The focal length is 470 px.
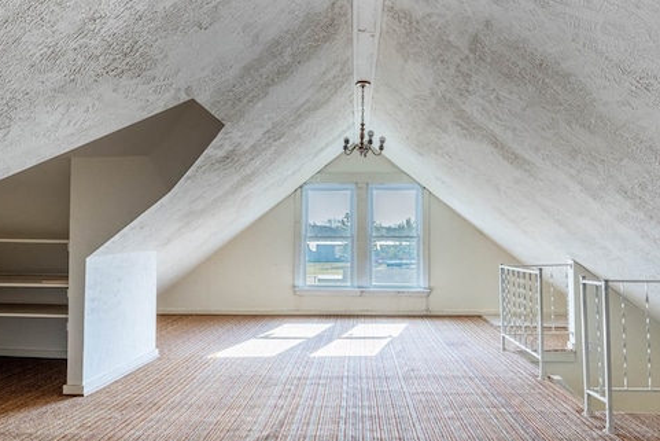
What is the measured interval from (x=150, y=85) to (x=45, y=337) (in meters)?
3.36

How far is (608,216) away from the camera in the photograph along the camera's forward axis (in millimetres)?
3001

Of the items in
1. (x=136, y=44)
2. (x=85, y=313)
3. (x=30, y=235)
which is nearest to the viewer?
(x=136, y=44)

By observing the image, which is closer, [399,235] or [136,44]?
[136,44]

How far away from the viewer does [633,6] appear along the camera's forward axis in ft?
4.71

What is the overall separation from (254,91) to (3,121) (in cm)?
129

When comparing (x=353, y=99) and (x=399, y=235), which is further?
(x=399, y=235)

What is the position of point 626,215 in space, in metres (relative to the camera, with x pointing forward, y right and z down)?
(2.79, 1.79, -0.03)

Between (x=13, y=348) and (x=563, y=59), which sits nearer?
(x=563, y=59)

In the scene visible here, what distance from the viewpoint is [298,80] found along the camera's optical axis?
304 cm

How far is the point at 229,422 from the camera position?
2.77 meters

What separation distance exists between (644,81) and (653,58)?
5.5 inches

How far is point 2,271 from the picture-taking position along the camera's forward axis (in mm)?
4441

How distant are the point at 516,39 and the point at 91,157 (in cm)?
291

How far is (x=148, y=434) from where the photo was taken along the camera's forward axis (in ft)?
8.49

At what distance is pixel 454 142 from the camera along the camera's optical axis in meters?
3.76

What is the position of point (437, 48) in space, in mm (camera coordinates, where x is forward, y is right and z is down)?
(2540, 580, -926)

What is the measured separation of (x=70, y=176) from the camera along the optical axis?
3.58 metres

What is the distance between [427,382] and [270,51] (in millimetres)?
2575

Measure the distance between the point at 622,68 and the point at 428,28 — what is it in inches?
38.9

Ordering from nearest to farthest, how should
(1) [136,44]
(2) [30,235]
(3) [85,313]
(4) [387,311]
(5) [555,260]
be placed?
(1) [136,44] → (3) [85,313] → (2) [30,235] → (5) [555,260] → (4) [387,311]

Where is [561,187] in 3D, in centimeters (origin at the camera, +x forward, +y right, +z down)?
(307, 154, -22)

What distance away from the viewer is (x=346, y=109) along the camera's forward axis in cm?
447
